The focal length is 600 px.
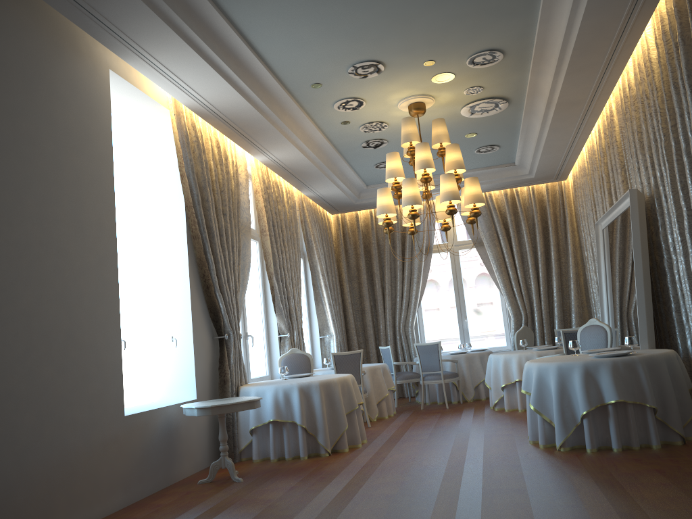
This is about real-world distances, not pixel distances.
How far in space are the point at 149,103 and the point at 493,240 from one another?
7.80 m

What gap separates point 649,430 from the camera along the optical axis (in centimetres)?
550

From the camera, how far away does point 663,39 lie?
19.3ft

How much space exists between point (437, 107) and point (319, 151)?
2.05 m

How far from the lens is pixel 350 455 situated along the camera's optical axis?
21.5 ft

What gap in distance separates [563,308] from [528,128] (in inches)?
171

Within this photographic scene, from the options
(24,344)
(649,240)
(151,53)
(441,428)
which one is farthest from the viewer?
(441,428)

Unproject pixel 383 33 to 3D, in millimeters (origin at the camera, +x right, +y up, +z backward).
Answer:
(386, 2325, -6163)

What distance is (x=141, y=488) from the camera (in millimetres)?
5454

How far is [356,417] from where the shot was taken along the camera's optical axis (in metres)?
7.12

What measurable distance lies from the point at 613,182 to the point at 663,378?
3843 mm

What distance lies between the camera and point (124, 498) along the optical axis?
17.0ft

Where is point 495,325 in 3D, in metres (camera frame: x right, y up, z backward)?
(4.68, -2.07, -18.82)

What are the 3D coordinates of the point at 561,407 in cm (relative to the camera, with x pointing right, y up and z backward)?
(207, -143, -576)

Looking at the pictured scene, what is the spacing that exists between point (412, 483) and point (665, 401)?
2.53 metres

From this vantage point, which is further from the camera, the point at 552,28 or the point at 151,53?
the point at 552,28

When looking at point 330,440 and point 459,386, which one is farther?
point 459,386

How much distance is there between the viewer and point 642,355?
5681 mm

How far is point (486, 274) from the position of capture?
750 inches

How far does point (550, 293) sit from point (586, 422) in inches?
272

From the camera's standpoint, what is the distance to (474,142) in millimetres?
9985

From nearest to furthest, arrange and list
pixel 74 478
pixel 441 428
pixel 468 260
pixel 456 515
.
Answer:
pixel 456 515 < pixel 74 478 < pixel 441 428 < pixel 468 260

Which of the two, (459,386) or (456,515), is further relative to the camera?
(459,386)
